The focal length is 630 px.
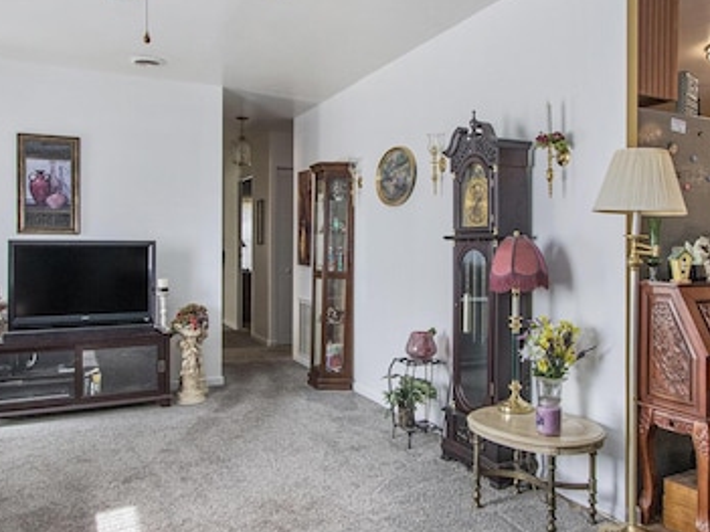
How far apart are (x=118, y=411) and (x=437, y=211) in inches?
110

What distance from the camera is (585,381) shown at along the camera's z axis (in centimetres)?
299

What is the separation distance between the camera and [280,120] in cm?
717

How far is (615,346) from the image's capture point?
2.81m

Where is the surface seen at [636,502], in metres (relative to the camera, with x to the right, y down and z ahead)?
(1.24, 1.04, 2.69)

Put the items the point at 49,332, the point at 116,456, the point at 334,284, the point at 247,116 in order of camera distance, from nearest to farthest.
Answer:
the point at 116,456 < the point at 49,332 < the point at 334,284 < the point at 247,116

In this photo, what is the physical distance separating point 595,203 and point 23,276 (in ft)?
13.0

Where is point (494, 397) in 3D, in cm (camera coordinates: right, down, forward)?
(73, 69, 324)

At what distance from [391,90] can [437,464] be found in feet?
9.14

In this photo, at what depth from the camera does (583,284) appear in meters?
3.00

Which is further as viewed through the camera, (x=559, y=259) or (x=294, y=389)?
(x=294, y=389)

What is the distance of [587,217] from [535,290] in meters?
0.48

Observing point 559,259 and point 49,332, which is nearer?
point 559,259

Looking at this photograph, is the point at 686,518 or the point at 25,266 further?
the point at 25,266

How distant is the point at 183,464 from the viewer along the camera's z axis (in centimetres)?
360

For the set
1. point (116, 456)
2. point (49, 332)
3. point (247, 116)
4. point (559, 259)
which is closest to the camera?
point (559, 259)

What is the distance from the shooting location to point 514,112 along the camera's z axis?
3.44 m

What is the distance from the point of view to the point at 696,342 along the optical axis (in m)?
2.43

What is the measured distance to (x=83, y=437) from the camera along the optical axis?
4161mm

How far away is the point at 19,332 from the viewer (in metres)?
4.58

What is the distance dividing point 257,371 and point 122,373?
1.60 meters

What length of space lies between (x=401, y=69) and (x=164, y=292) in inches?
98.4

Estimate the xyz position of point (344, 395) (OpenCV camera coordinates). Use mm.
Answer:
(-71, 1066, 5194)
